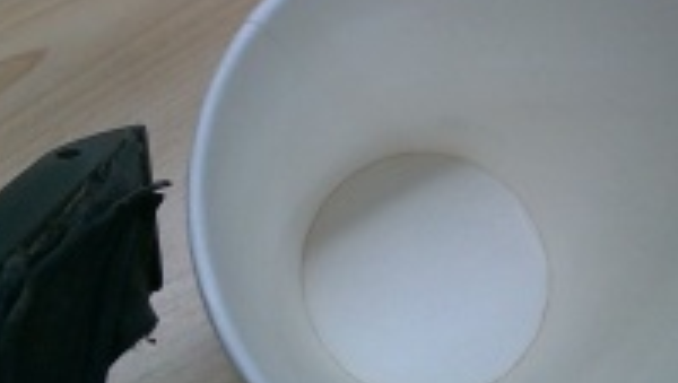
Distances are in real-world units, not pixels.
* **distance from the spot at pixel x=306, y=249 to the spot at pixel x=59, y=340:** 9 cm.
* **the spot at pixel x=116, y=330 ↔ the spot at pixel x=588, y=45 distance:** 7 cm.
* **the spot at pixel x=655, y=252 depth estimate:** 10 cm.
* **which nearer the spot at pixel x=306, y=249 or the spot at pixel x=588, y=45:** The spot at pixel x=588, y=45.
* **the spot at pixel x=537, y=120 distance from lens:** 12 cm.
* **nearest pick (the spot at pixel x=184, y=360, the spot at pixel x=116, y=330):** The spot at pixel x=116, y=330.
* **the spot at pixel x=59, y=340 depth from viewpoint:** 8 cm.
